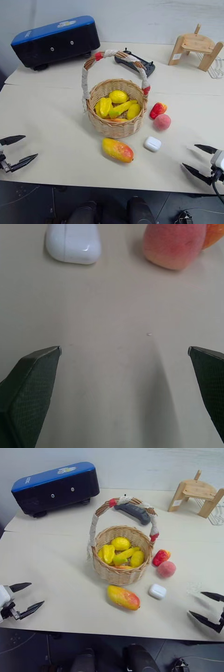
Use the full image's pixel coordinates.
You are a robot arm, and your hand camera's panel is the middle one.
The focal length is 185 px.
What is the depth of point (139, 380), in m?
0.121
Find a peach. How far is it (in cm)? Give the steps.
Location: (173, 245)
Edge pixels: (143, 247), (202, 247)
Size in the image = 202 - 143 = 59 px
Physical size ~ 5.6 cm
Distance from the camera = focal length * physical size / size in the image = 185 * 5.6 / 59 = 17.6 cm
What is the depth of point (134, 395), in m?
0.115
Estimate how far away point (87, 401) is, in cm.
10.7
